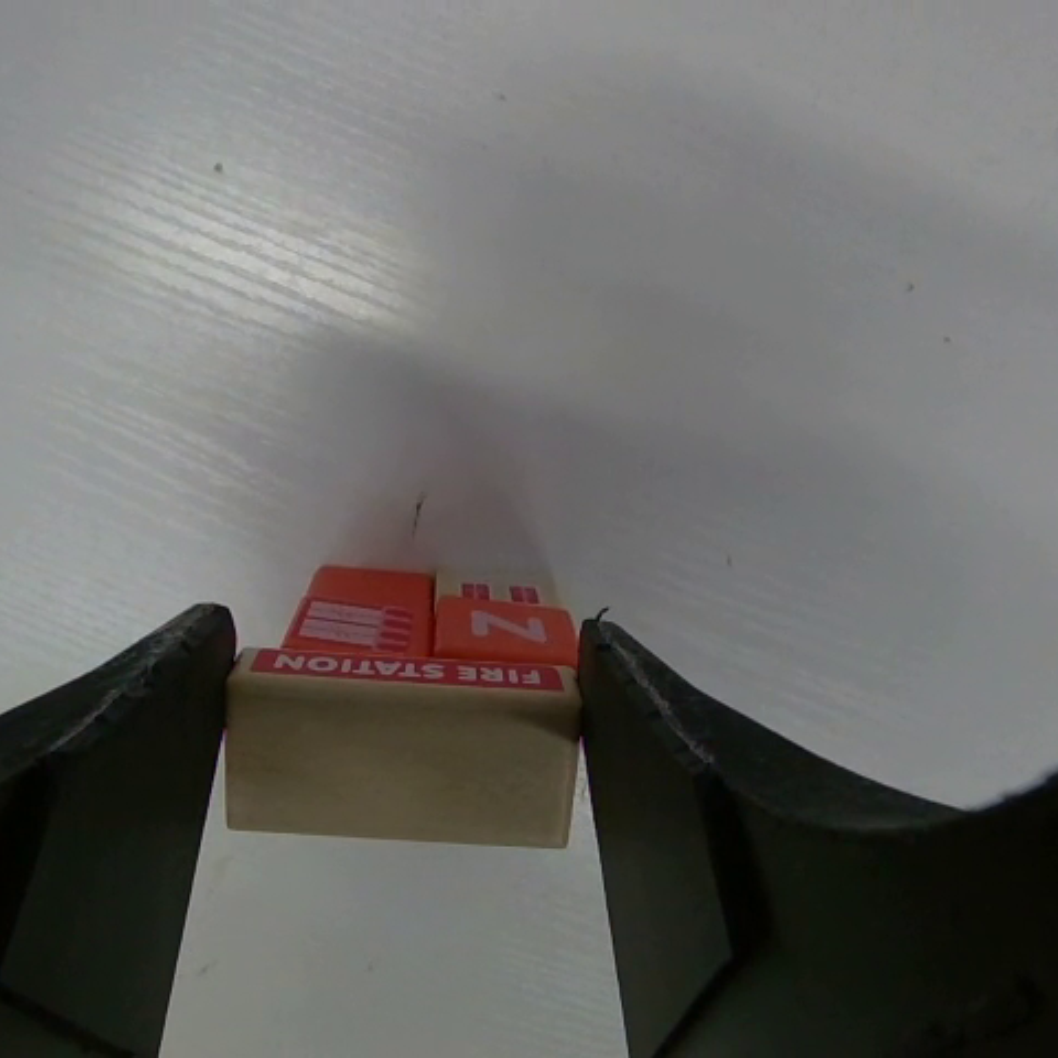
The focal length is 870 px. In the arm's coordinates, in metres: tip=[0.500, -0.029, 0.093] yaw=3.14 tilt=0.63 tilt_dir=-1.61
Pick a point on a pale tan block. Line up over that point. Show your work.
Pale tan block: at (499, 583)
Where the gripper would land: (403, 633)
Gap right in the picture ≈ 0.023 m
Gap up in the picture ≈ -0.013 m (measured parallel to the ground, though from here the point appears above the landing spot)
Picture right, in the arm's axes = (cos(yaw), sin(yaw)) = (cos(3.14), sin(3.14)) = (-1.000, 0.002)
Picture up, in the arm's axes = (-sin(yaw), cos(yaw)) = (-0.002, -1.000)
Move = gap right · picture right + gap up · picture up = 0.023 · (-1.000, 0.002) + (-0.013) · (-0.002, -1.000) = (-0.023, 0.013) m
Goal = tip + move = (0.500, -0.029) + (-0.023, 0.013) = (0.477, -0.016) m
Length of the move = √((-0.023)² + 0.013²) = 0.026 m
Lined up already (within 0.02 m)? 0.026 ≥ 0.02, so no
